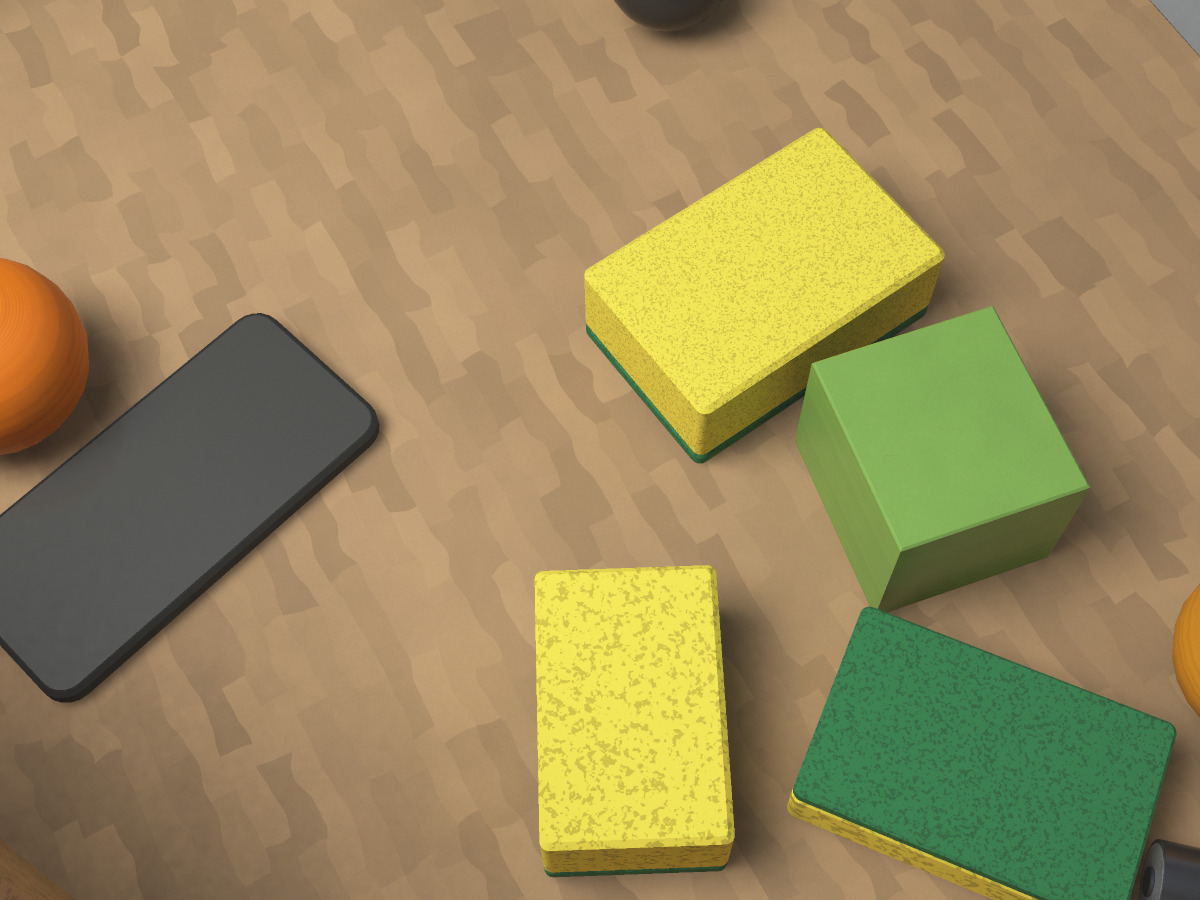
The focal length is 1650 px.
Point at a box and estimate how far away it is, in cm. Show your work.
Position in the image: (937, 459)
Edge pixels: (886, 340), (992, 575)
Size in pixels = √((992 − 886)² + (575 − 340)²) = 258 px
Real size ≈ 8.7 cm
Distance from the camera = focal length × real size ÷ size in pixels = 1650 × 8.7 ÷ 258 = 55.6 cm
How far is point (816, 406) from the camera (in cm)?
53.3
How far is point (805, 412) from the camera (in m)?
0.55
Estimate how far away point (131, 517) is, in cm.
55.4
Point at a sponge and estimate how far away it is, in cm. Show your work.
Position in the image: (631, 722)
Edge pixels: (627, 568), (638, 873)
Size in pixels = √((638 − 627)² + (873 − 568)²) = 305 px
Real size ≈ 9.2 cm
Distance from the camera = focal length × real size ÷ size in pixels = 1650 × 9.2 ÷ 305 = 49.8 cm
